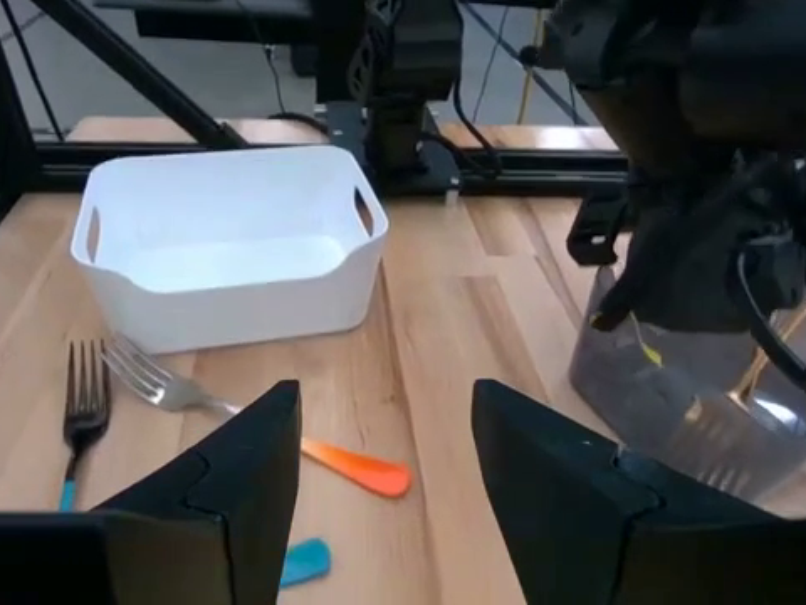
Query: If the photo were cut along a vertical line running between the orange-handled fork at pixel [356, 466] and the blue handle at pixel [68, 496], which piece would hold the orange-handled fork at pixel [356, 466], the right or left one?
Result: right
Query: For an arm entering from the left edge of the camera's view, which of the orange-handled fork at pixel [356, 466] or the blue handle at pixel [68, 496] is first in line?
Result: the blue handle
